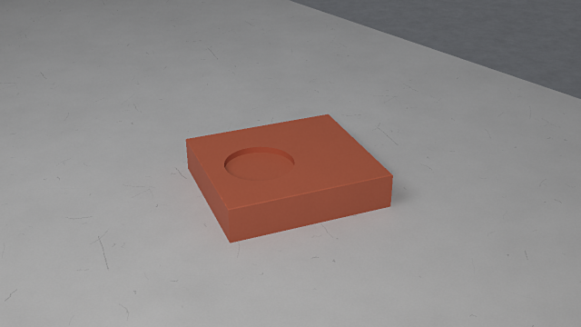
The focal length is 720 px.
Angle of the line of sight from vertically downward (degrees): 61
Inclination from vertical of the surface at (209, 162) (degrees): 90
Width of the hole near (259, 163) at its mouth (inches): 1.7
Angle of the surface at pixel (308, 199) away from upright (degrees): 0
